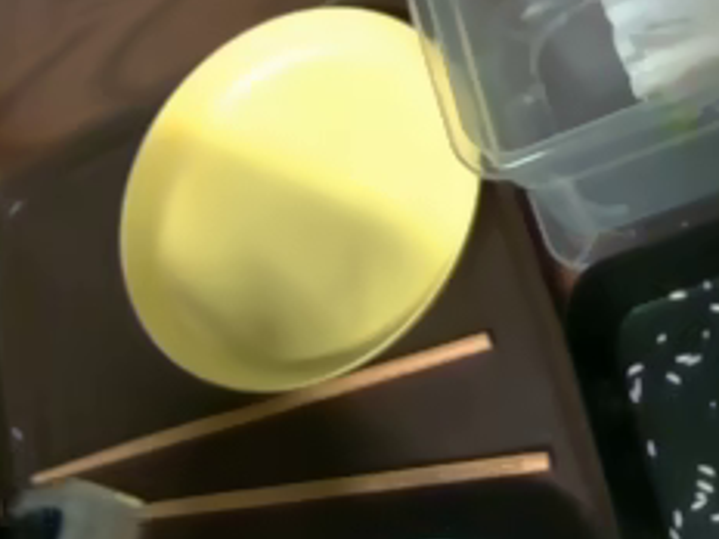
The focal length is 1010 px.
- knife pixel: not in the image
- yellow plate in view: yes
